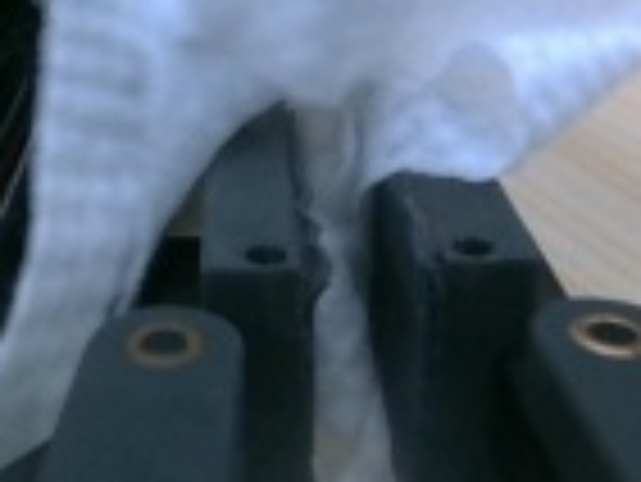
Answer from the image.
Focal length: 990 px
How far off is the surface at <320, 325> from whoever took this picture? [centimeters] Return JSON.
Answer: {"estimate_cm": 9.1}
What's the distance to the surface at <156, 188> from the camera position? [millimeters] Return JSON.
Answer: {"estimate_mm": 90}
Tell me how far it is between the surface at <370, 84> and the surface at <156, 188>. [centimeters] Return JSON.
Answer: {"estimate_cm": 2.3}
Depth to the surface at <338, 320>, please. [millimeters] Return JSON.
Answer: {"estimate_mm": 91}
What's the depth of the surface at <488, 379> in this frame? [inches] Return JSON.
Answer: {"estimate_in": 3.1}
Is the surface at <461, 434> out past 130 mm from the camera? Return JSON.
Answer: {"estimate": false}
